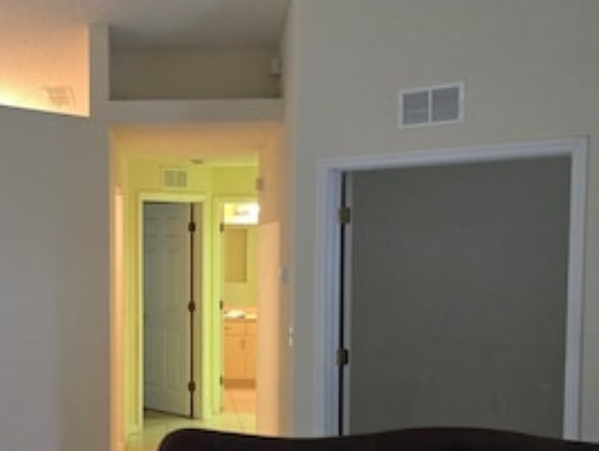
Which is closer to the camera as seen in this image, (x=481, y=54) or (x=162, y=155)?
(x=481, y=54)

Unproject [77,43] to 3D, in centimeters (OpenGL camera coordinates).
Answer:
(-144, 117, -503)

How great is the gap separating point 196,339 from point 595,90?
467 cm

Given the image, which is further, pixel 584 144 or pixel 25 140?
pixel 25 140

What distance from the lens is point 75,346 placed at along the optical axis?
4388mm

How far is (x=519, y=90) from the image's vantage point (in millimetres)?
3590

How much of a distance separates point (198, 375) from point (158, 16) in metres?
3.65

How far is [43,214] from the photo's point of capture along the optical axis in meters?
4.22

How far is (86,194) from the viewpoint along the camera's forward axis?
4464mm

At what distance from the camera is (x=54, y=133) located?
4.31 m

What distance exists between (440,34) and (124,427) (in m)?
4.03

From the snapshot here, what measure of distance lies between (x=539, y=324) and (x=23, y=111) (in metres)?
3.29

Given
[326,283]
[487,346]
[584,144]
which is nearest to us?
[584,144]

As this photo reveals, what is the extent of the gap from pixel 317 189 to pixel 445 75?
806mm

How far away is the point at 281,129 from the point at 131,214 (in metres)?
2.21

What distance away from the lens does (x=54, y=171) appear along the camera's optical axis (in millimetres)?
4298

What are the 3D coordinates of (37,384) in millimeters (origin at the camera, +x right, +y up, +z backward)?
(-1476, -893, -4162)

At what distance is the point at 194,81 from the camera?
5391mm

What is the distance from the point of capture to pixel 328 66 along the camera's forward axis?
13.6 feet

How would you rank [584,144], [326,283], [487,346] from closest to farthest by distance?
[584,144] < [326,283] < [487,346]

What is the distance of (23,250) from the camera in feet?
13.5

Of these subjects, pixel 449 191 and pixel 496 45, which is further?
pixel 449 191

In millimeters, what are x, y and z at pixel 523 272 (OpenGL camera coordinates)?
(1325, -312, -5080)
